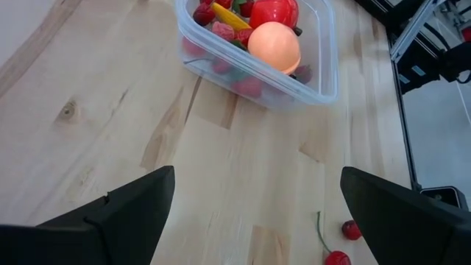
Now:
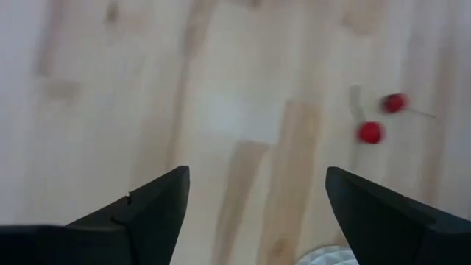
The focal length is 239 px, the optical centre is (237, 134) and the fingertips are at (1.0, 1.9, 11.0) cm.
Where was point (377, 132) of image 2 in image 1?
[342, 263]
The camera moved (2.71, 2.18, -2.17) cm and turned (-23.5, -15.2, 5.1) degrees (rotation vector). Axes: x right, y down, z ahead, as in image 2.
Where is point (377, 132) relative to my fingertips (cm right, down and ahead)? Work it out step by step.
Same point in image 1: (342, 263)
Lens distortion: small
Corrected for the turn = (342, 263) rotated by (23.5, 15.2, -5.1) degrees = (418, 152)
Disparity in x = 418 - 377 = 41 px
Pixels from centre = 418 - 237 = 181 px
Depth = (focal length * move right - pixels from centre * move ahead) / disparity = (239 * 2.71 - 181 * (-2.17)) / 41 = (647.69 - (-392.77)) / 41 = 1040.46 / 41 = 25.4 cm
Right of the camera = (x - centre x) * depth / focal length = (377 - 237) * 25.4 / 239 = 14.9 cm
Down from the camera = (y - centre y) * depth / focal length = (132 - 134) * 25.4 / 239 = -0.2 cm
From the fingertips = (right, down, depth) - fingertips = (14.9, -0.2, 25.4) - (1.0, 1.9, 11.0) = (13.9, -2.1, 14.4) cm
Would the fingertips close on that exact spot? no
